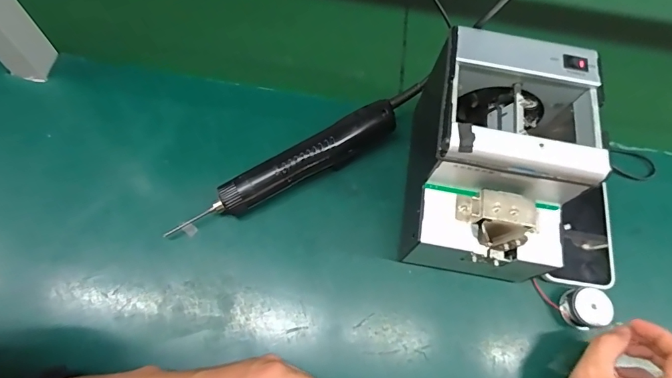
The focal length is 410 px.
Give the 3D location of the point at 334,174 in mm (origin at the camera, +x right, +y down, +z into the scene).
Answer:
(-2, -16, 448)

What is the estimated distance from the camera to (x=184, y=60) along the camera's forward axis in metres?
0.521

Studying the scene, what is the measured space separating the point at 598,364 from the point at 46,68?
621 mm

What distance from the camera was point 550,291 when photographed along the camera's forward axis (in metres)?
0.419

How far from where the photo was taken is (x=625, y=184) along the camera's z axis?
1.520ft

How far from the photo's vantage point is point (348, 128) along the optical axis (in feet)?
1.398

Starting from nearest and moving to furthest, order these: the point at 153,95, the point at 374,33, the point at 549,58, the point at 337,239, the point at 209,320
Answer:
the point at 549,58 → the point at 209,320 → the point at 337,239 → the point at 153,95 → the point at 374,33

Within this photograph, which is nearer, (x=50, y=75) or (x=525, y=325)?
(x=525, y=325)

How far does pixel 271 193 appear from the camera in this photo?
16.35 inches

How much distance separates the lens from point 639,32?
0.565 metres

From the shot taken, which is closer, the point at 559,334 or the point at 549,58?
the point at 549,58

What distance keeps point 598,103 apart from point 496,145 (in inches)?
4.02

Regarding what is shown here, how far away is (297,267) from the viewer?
1.377 ft

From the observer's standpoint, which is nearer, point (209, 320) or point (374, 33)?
point (209, 320)

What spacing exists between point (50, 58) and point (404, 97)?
39.8 cm

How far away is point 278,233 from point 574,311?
0.984 feet

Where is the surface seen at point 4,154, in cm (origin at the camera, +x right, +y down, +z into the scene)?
(-35.1, -3.7, 43.3)

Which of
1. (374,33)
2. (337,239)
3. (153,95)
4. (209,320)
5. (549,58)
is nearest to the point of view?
(549,58)

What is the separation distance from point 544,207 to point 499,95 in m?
0.108

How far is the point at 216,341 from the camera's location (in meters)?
0.380

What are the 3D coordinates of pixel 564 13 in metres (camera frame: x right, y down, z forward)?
(0.319, -0.245, 0.568)

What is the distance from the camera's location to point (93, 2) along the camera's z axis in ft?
1.781

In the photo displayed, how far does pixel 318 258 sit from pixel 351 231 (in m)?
0.045
